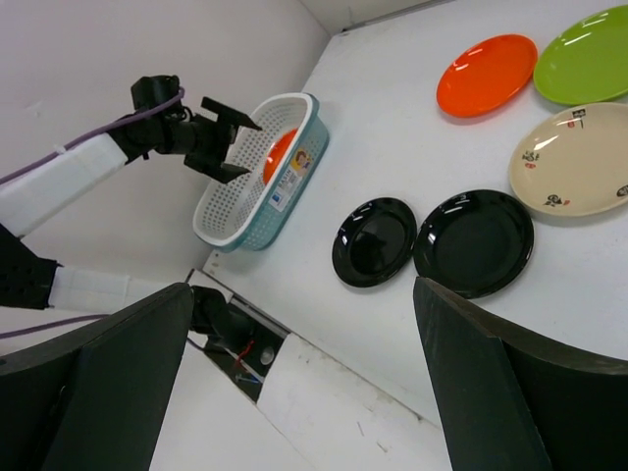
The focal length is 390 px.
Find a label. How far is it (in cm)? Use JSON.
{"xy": [286, 184], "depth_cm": 73.8}
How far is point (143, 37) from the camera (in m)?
0.783
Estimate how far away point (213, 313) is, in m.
0.625
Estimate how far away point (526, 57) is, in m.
0.552
